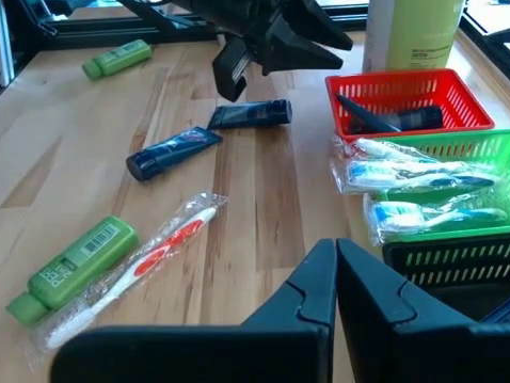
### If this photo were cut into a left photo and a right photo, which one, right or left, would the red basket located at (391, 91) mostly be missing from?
Left

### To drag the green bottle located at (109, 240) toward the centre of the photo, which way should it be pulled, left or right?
Right

